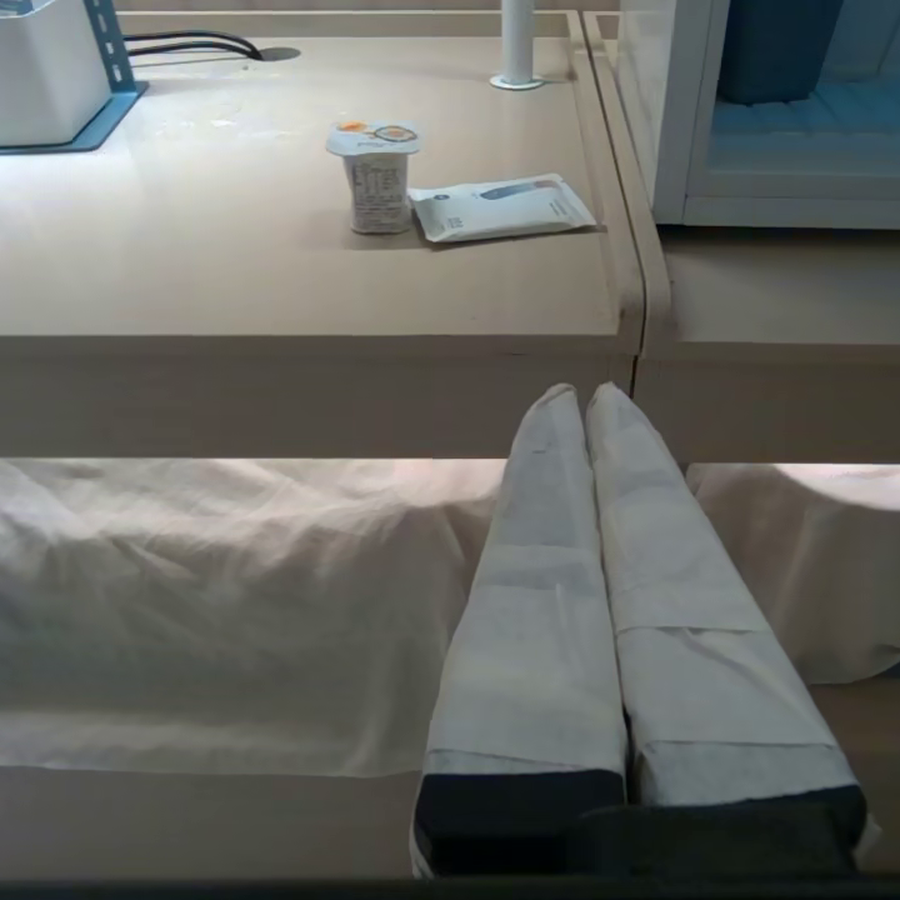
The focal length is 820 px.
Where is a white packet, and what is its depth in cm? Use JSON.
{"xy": [515, 208], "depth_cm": 59.2}
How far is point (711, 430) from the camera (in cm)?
52.7
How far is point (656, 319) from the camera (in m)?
0.47
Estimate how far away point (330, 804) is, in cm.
85.7
